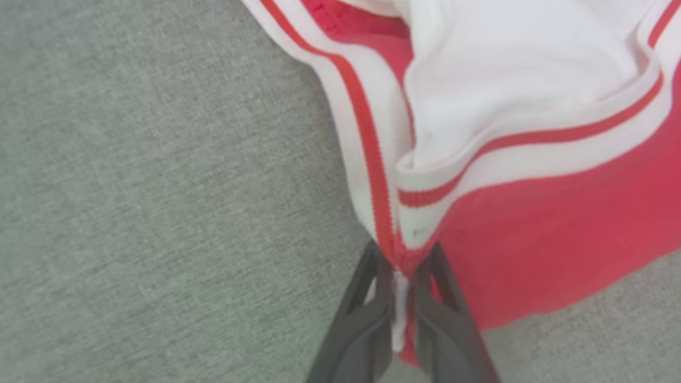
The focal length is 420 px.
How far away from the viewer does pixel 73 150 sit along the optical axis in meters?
0.141

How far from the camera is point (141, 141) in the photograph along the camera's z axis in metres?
0.140

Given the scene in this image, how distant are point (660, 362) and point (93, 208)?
19.7 cm

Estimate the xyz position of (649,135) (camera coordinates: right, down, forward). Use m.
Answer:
(0.100, -0.019, 0.122)

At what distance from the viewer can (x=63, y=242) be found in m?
0.139

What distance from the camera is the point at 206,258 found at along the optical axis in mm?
135

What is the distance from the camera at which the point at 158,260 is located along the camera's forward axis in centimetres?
13.6

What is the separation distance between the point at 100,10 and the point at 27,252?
7.7cm

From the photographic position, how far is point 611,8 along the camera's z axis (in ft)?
0.406

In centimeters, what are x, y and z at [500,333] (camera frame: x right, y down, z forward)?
(5.3, 4.8, 13.2)

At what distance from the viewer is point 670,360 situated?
0.130 metres

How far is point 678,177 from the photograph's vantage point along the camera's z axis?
12.7cm

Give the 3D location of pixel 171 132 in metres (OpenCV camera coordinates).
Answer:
(-0.050, -0.018, 0.140)

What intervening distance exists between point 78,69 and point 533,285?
0.158 meters

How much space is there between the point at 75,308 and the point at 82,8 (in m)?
0.092

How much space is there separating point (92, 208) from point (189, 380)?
0.195ft

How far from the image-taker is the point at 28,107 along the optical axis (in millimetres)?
144

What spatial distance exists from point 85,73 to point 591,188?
16.2 centimetres
